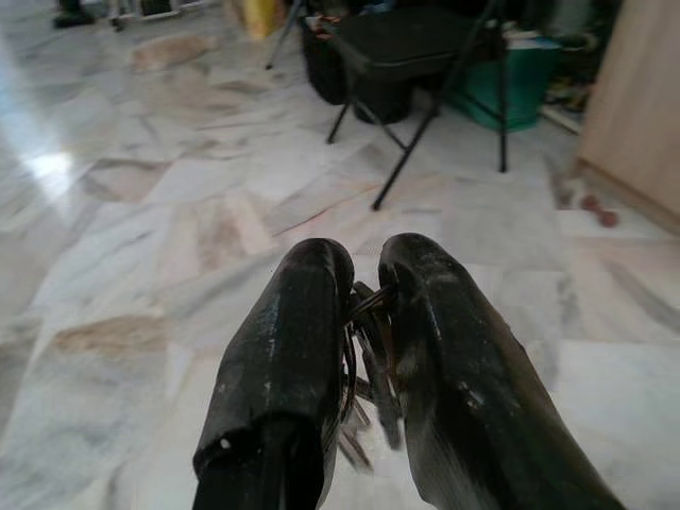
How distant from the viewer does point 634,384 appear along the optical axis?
32.80 inches

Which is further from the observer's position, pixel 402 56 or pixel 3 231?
pixel 3 231

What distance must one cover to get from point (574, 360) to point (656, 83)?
2.102 ft

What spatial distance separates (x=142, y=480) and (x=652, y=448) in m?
0.933

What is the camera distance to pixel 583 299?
954 mm

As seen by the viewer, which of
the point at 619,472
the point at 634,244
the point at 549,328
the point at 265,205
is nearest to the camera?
the point at 619,472

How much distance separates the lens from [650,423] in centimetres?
80.0

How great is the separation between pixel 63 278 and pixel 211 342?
1.597ft

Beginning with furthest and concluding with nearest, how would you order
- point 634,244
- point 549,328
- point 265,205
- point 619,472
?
point 265,205 > point 634,244 > point 549,328 > point 619,472

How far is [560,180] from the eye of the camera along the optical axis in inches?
48.91

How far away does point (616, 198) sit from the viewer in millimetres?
1161

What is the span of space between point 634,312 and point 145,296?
112.6 centimetres

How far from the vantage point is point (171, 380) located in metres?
0.896

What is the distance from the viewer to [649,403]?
81.6 cm

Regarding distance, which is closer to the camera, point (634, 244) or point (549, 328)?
point (549, 328)

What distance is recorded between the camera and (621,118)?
104.8cm

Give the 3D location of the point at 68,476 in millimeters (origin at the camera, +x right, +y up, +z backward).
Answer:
(-500, -415, -788)

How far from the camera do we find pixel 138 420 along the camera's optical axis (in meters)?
0.847

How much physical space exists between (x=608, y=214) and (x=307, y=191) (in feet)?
2.726

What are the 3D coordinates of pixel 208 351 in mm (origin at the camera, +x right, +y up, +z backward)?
(-286, -219, -937)

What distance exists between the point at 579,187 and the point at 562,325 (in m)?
0.498

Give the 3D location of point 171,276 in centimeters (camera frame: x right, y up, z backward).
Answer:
(-42.9, -6.5, -109.3)
